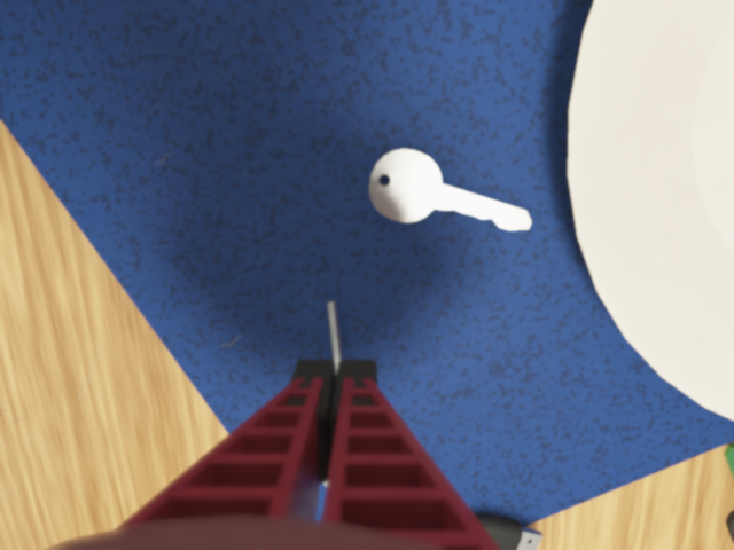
Camera-to-point at [251, 1] range? Round it. Answer in a sentence.
The picture puts the point at [251, 1] at a depth of 15 centimeters.
Camera-to-plug at [509, 532] range? Round it. Answer in a sentence.
The picture puts the plug at [509, 532] at a depth of 20 centimeters.
Camera-to-key at [428, 193] range? Round it. Answer in a sentence.
The picture puts the key at [428, 193] at a depth of 16 centimeters.
Camera-to-point at [695, 162] range? Round it. Answer in a sentence.
The picture puts the point at [695, 162] at a depth of 16 centimeters.
Camera-to-point at [7, 45] range? Round it. Answer in a sentence.
The picture puts the point at [7, 45] at a depth of 16 centimeters.
Camera-to-point at [500, 81] range? Round it. Answer in a sentence.
The picture puts the point at [500, 81] at a depth of 16 centimeters.
Give me the range from the camera to the point at [366, 182]. Round it. Answer in a sentence.
By my estimate, the point at [366, 182] is 17 centimeters from the camera.
How much distance separates the camera from the point at [139, 103]? Round it. Answer in a sentence.
From where the picture was taken, the point at [139, 103] is about 16 centimeters away.
